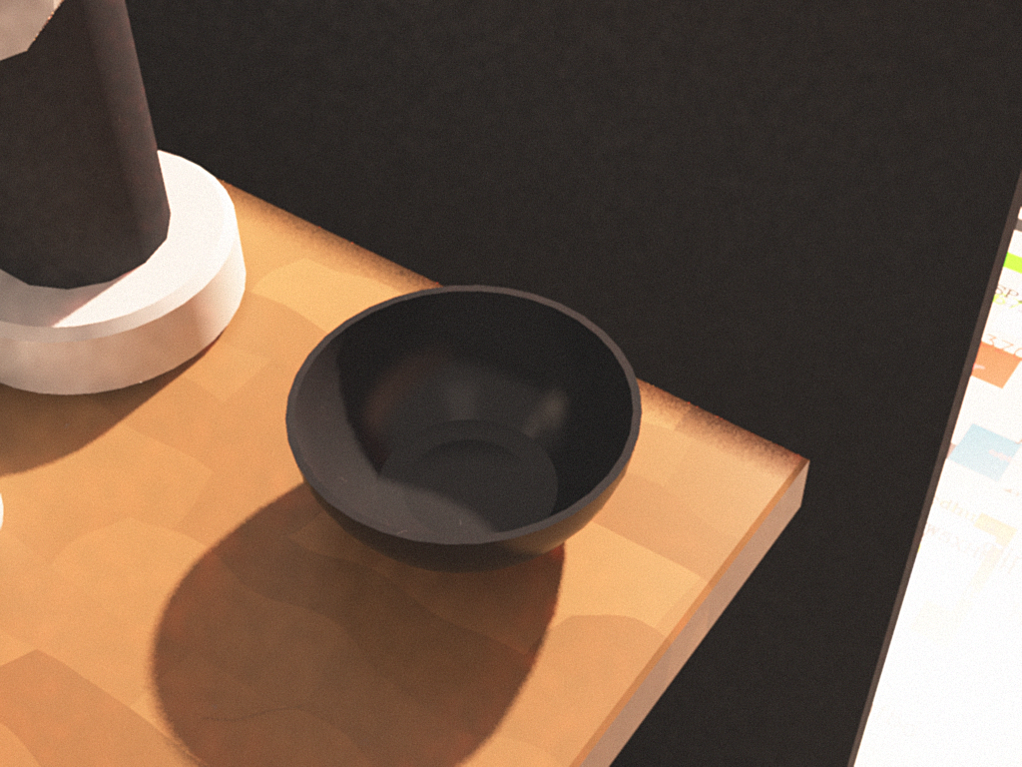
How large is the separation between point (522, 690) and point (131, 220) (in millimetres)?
226

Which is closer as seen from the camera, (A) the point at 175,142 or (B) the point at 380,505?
(B) the point at 380,505

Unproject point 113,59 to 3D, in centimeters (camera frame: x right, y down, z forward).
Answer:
(-13.6, -11.1, 51.1)

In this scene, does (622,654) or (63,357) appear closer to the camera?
(622,654)

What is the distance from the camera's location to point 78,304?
0.550 metres

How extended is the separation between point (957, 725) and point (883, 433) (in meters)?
0.506

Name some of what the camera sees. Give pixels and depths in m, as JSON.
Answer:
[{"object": "bowl", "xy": [464, 425], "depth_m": 0.547}]

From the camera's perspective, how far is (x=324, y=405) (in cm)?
52.1

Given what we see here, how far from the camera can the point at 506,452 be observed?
1.766ft

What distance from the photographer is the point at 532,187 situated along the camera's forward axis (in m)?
0.774

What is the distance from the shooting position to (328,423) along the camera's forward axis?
52.1 cm

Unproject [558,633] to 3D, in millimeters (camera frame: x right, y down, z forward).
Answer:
(15, 82, 488)

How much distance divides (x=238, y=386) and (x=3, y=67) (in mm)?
146

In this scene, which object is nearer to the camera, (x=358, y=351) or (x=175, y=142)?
(x=358, y=351)

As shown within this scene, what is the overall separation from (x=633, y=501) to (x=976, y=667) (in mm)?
756

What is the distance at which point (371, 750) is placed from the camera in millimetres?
459

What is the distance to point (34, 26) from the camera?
45.4 cm

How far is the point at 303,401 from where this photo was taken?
0.507 meters
